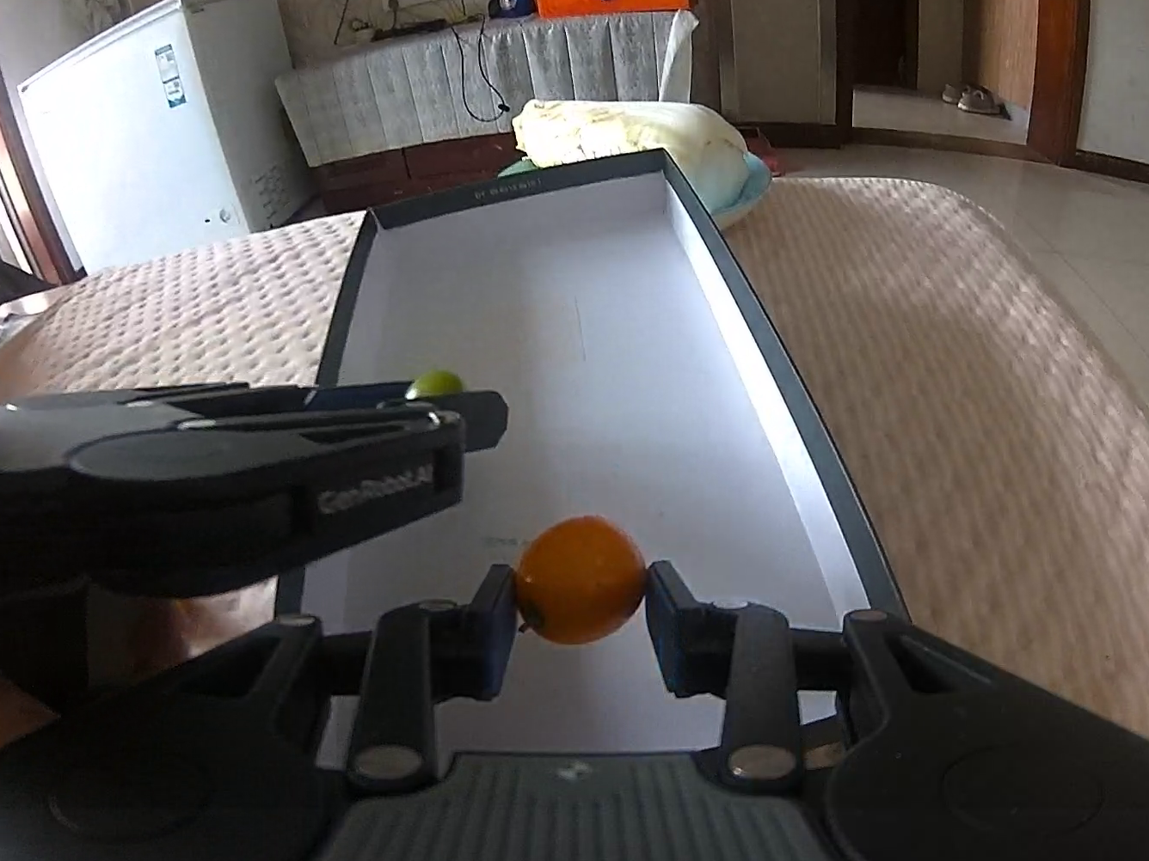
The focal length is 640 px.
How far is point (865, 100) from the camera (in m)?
2.405
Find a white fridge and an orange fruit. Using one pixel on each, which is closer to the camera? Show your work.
White fridge: at (162, 140), depth ≈ 149.2 cm
Orange fruit: at (578, 578), depth ≈ 13.0 cm
Compare the depths: 13.0 < 149.2
Closer: orange fruit
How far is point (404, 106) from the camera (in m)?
1.651
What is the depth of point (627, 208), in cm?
34.6
